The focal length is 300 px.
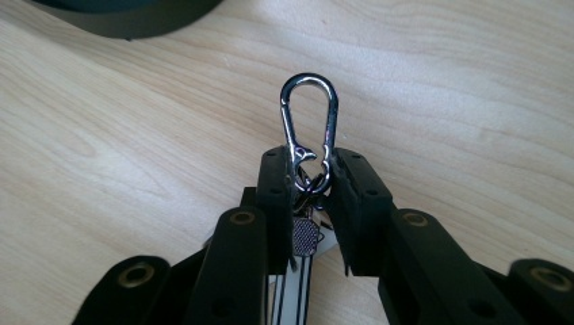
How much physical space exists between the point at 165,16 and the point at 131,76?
0.134ft

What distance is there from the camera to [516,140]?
0.15 meters

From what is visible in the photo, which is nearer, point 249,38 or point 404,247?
point 404,247

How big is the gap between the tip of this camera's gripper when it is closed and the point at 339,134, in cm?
5.5

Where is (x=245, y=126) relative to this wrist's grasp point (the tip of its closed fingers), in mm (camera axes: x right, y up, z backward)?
(-31, 26, -50)

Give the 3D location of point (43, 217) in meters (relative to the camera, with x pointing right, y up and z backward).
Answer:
(-0.141, -0.032, -0.170)

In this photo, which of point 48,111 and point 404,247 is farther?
point 48,111

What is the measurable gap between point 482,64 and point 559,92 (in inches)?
1.64

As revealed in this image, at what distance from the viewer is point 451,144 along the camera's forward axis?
0.16 metres

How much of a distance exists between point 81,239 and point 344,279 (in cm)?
15.1

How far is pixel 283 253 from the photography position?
0.264 feet

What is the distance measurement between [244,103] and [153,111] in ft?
0.17

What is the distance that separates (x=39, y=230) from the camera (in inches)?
6.69

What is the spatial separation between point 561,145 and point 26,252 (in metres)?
0.30

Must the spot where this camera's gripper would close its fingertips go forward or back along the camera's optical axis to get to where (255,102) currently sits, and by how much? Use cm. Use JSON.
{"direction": "forward", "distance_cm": 5.0}

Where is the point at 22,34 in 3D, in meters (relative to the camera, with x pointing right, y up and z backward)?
(-0.152, 0.074, -0.169)

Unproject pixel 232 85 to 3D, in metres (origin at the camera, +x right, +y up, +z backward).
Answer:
(-0.030, 0.042, -0.163)

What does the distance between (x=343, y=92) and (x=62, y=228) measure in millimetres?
178

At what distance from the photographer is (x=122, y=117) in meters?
0.17

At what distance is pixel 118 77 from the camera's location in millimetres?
166

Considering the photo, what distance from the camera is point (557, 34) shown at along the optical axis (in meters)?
0.15

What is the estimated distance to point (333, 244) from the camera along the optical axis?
157mm

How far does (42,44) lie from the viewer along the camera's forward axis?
0.17 meters

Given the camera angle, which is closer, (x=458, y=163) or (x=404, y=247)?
(x=404, y=247)

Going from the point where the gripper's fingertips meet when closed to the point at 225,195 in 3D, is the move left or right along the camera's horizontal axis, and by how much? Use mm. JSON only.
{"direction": "left", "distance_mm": 43}
